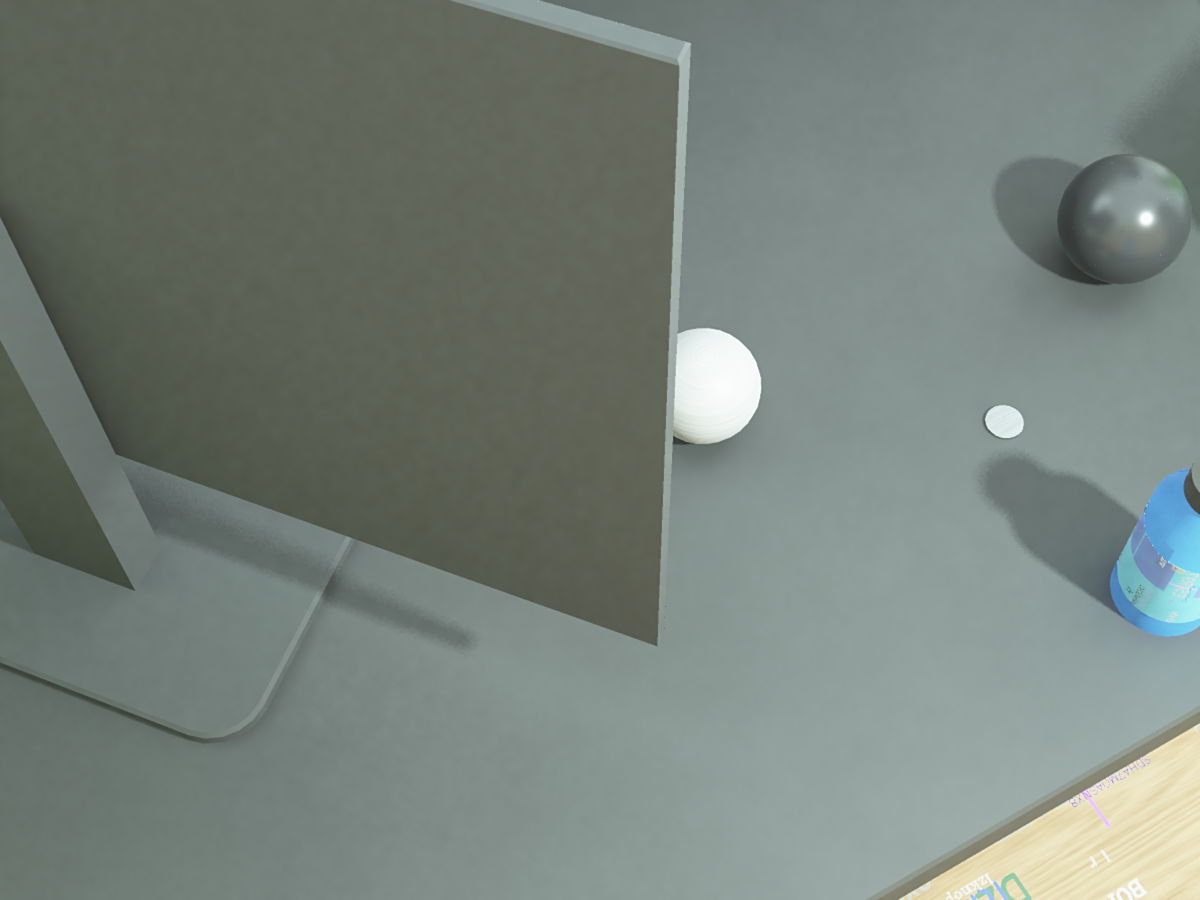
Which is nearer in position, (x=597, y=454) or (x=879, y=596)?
(x=597, y=454)

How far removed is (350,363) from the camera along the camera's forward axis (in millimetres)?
630

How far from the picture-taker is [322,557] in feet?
2.80

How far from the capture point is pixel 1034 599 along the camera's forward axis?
848 millimetres

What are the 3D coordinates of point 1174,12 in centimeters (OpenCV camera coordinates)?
(33.4, -25.4, 103.7)

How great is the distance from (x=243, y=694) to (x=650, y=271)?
387 millimetres

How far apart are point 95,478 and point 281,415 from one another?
0.13 meters

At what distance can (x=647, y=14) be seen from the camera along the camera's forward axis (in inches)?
41.00

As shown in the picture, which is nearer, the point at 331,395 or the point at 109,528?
the point at 331,395

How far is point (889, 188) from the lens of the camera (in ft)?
3.20

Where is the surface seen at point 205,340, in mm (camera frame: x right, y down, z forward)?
(-146, -40, 658)

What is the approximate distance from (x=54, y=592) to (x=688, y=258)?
36.6 centimetres

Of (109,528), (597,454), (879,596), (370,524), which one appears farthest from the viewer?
(879,596)

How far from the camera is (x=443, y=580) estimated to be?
2.810ft

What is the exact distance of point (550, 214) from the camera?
0.51m

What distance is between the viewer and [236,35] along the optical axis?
49.5cm

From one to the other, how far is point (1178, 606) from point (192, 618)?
45.5 cm
